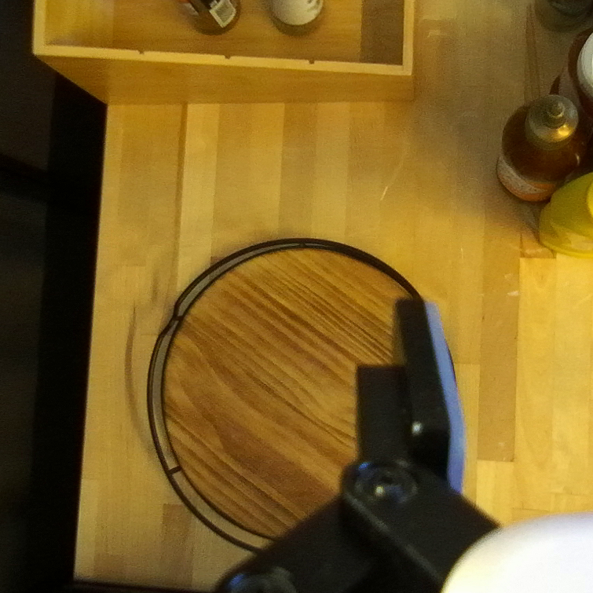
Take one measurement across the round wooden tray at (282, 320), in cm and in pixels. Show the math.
True size ≈ 24.1 cm
Edge pixels: (205, 522), (320, 240)
Size in the image = √((320 − 205)² + (522 − 240)²) = 305 px
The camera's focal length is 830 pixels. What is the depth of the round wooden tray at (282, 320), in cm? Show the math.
Distance = focal length × true size ÷ size in the image = 830 × 24.1 ÷ 305 = 65.6 cm
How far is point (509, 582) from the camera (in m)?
0.075
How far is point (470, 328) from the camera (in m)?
0.658
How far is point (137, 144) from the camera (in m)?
0.711
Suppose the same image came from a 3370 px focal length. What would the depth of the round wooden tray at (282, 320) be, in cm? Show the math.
Distance = focal length × true size ÷ size in the image = 3370 × 24.1 ÷ 305 = 266.3 cm
